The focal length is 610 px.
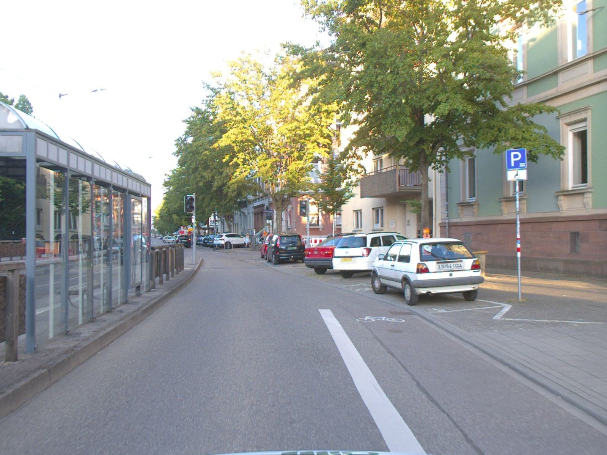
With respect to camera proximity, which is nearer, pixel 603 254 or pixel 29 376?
pixel 29 376

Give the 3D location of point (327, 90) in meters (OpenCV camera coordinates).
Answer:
(0.74, -3.92, 18.44)

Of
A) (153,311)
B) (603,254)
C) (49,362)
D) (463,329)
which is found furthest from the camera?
(603,254)

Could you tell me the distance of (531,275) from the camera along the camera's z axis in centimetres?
1915

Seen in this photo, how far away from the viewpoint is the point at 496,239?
78.0 ft

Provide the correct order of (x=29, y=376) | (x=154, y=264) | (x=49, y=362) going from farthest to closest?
1. (x=154, y=264)
2. (x=49, y=362)
3. (x=29, y=376)

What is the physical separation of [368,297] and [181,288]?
215 inches

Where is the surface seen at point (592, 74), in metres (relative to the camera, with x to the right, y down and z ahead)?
(8.81, -4.44, 18.75)

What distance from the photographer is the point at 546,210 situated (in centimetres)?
2090

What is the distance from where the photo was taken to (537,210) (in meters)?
21.4

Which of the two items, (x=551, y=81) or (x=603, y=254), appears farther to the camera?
(x=551, y=81)

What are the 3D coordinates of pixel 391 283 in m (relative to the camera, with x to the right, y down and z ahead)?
(2.18, 1.31, 15.22)

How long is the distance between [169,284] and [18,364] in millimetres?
11238

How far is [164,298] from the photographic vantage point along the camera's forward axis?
45.7 ft

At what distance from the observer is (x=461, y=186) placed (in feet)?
87.2

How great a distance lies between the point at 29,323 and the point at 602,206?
653 inches

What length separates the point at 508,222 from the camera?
75.2ft

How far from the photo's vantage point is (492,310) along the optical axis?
1237 centimetres

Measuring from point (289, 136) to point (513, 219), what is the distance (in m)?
19.3

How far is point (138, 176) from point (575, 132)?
14.2 m

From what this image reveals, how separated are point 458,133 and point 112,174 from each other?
1457 centimetres

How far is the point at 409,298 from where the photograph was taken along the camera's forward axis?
1404 centimetres

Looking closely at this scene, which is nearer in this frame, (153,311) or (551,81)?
(153,311)
